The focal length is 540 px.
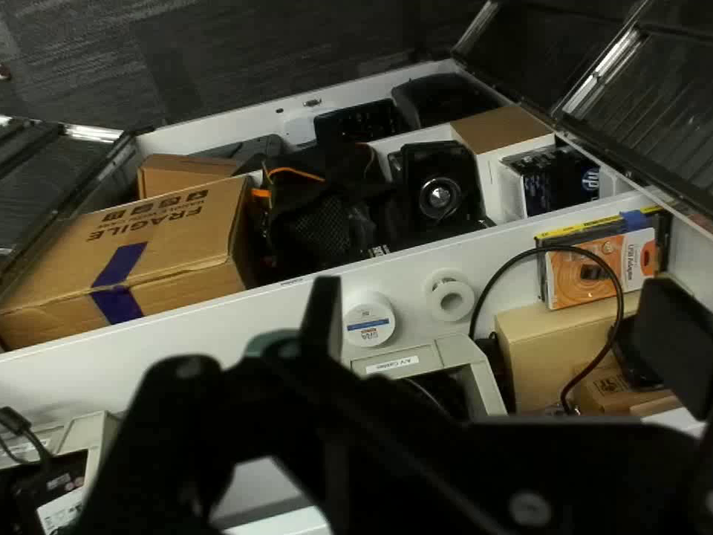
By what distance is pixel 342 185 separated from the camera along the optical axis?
76.0 cm

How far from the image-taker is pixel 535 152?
29.64 inches

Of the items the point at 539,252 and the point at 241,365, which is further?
the point at 539,252

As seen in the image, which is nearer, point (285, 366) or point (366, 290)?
point (285, 366)

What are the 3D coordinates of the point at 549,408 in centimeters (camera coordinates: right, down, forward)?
(23.5, 17.1, 64.7)

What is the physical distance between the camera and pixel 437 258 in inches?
24.19

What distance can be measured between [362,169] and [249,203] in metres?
0.184

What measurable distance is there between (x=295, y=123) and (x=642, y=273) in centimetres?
79.9

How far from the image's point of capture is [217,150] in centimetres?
119.8

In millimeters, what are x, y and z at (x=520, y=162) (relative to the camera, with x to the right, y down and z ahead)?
(223, -143, 729)

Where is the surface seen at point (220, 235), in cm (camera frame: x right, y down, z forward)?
(-17.4, -4.1, 71.5)

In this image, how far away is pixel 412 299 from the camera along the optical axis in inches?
25.06

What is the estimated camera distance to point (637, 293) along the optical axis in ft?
1.996

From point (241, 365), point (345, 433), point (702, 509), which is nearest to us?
point (702, 509)

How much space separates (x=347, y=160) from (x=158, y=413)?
79.5 centimetres

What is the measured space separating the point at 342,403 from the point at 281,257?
67.0 cm

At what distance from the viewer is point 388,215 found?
0.793 meters

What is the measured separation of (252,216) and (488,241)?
1.193 ft

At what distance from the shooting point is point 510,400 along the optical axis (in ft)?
2.140

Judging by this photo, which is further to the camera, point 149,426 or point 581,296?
point 581,296

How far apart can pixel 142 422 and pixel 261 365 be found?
0.026 metres

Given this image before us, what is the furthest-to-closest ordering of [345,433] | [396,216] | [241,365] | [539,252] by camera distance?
1. [396,216]
2. [539,252]
3. [241,365]
4. [345,433]

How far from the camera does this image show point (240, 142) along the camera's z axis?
1.199 metres
